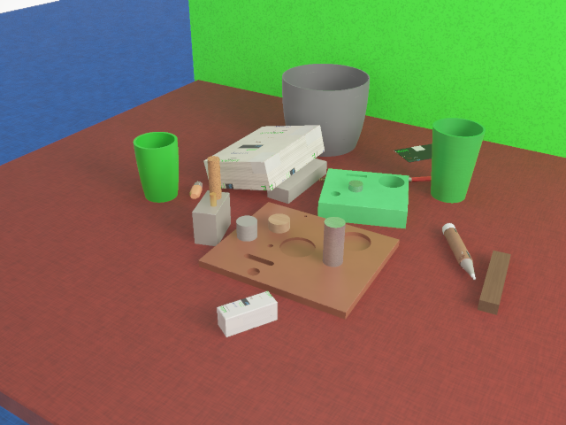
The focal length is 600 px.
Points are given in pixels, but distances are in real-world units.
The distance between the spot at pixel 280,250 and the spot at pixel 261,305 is 5.6in.
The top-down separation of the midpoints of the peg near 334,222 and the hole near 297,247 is 2.2in.
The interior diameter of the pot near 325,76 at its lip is 5.9in.
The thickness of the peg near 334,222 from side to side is 1.0in.
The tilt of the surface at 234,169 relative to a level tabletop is 90 degrees.
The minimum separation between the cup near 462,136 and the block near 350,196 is 1.4in.
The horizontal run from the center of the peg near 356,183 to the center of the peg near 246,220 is 7.4in.
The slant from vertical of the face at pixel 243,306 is 90 degrees.
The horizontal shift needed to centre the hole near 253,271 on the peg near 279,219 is 4.3in.
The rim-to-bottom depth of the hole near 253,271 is 0.2in.
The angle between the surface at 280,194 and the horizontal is 89 degrees.
